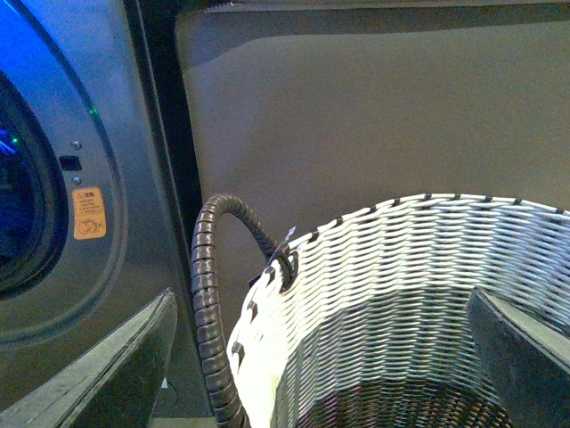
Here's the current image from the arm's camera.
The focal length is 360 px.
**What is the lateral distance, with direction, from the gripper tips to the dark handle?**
Left 3.4 cm.

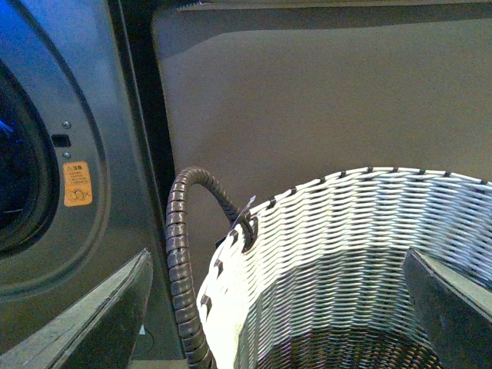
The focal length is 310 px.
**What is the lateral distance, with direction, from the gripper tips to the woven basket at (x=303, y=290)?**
Right 6.7 cm.

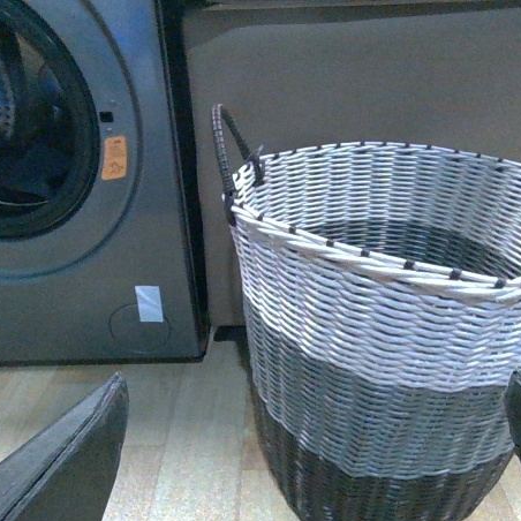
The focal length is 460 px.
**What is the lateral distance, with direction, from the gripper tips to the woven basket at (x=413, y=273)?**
Right 9.8 cm.

